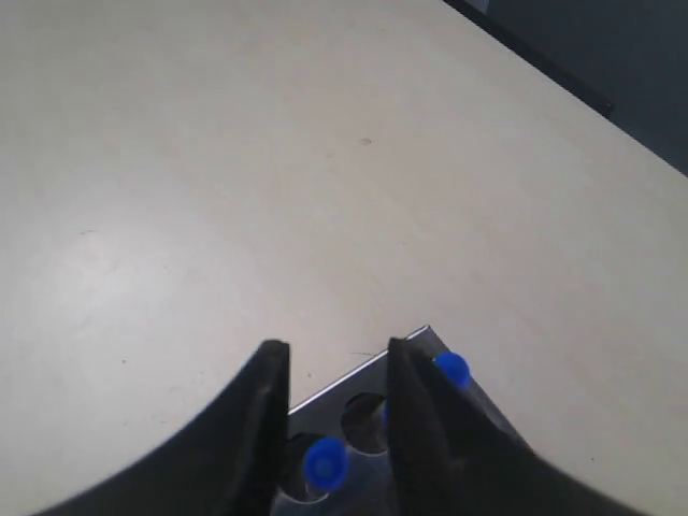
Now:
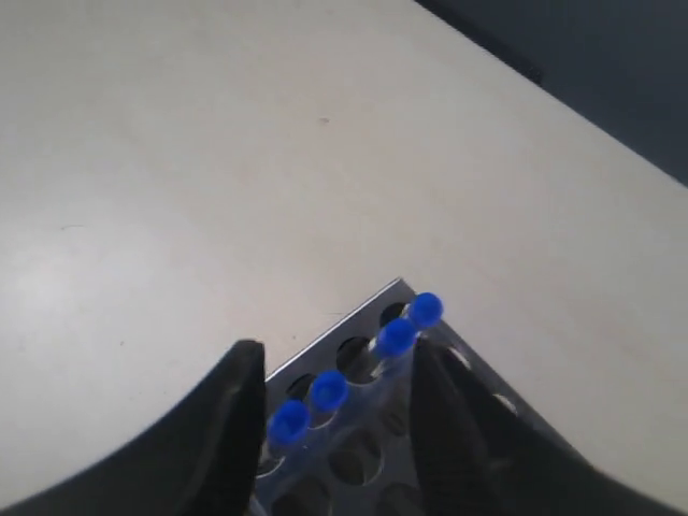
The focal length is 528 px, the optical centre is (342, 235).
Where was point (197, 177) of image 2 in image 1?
[227, 193]
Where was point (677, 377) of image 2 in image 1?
out of view
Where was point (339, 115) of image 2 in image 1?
[382, 137]
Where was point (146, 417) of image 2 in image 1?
[140, 448]
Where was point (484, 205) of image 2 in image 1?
[534, 244]
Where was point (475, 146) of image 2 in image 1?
[529, 179]
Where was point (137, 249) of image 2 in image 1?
[156, 264]
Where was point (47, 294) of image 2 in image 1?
[60, 303]
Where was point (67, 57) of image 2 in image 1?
[115, 64]
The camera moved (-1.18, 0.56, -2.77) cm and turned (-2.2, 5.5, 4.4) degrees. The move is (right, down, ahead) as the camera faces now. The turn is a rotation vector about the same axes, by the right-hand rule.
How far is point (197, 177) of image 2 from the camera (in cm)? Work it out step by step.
Same point in image 1: (227, 193)
Lens distortion: small
With the camera's turn undone = (227, 193) rotated by (2.2, -5.5, -4.4) degrees = (168, 182)
Shift in x = 168 - 197 = -29 px
Pixels from centre = 168 - 342 = -174 px
Depth = (focal length * move right - pixels from centre * move ahead) / shift = (528 * (-1.18) - (-174) * (-2.77)) / (-29) = (-623.04 - 481.98) / (-29) = -1105.02 / (-29) = 38.1 cm
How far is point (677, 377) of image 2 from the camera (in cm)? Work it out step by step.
Same point in image 1: out of view, so can't triangulate
Depth by eye ~ 32.5 cm
